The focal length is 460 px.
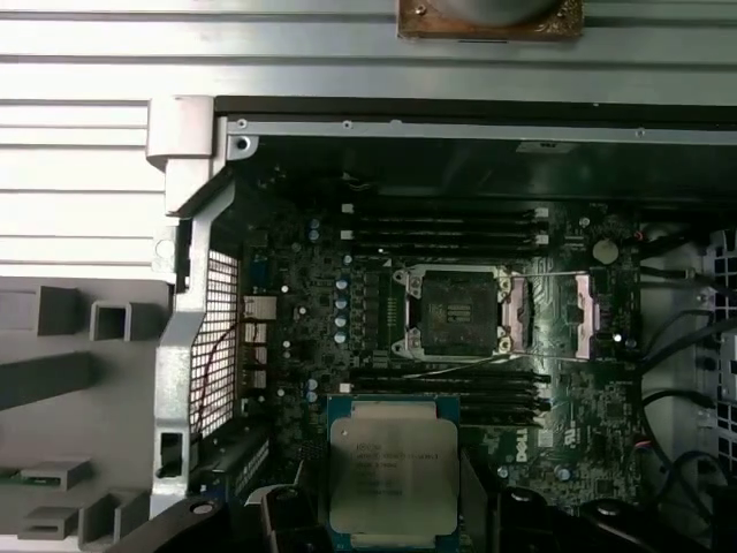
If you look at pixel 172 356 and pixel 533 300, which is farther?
pixel 533 300

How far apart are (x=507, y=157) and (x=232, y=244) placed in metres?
0.18

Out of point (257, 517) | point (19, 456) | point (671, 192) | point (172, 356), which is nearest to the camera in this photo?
point (257, 517)

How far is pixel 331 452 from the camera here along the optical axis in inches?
5.93

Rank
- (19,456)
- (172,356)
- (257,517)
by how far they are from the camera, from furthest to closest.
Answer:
(19,456)
(172,356)
(257,517)

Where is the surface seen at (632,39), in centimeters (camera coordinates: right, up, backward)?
(22.9, 20.8, -38.8)

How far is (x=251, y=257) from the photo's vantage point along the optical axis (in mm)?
346

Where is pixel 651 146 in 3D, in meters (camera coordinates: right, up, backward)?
(0.138, 0.065, -0.218)

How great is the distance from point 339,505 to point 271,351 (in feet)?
0.69

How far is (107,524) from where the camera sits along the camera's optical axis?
0.34m

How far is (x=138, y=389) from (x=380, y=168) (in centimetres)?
26.6

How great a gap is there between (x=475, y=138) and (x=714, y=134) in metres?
0.11

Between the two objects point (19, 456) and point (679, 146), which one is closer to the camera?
point (679, 146)

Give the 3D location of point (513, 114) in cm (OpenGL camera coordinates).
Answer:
(6.8, 7.7, -21.1)

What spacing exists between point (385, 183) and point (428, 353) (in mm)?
132

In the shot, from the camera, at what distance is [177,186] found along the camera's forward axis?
0.22m

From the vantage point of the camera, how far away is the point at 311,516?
99mm

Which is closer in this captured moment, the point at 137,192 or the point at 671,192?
the point at 671,192

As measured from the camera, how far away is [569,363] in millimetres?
353

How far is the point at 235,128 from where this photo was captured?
0.21m

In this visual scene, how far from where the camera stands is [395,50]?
39.1cm

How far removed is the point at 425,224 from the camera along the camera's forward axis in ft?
1.18

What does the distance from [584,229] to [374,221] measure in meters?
0.17
